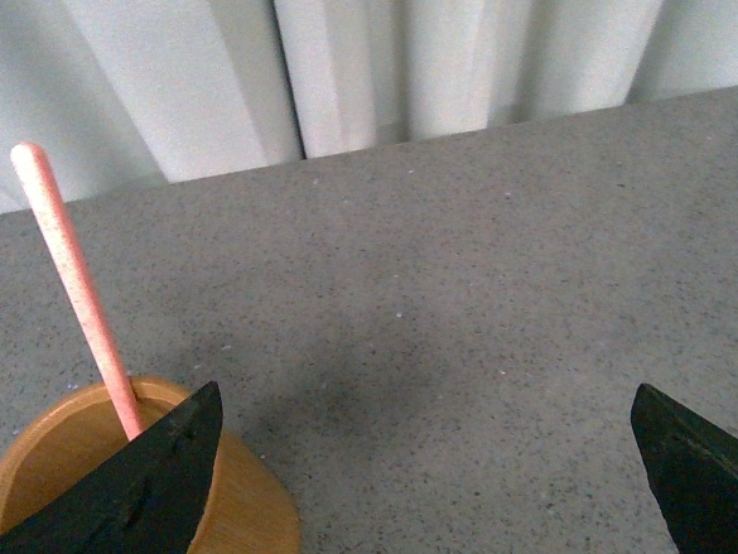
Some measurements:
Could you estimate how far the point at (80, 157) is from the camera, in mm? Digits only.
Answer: 437
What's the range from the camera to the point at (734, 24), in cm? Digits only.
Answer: 44.0
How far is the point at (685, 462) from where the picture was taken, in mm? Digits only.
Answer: 82
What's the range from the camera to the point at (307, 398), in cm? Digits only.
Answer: 31.8
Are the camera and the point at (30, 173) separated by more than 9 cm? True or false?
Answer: True.
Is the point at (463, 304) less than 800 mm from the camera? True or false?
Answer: True.
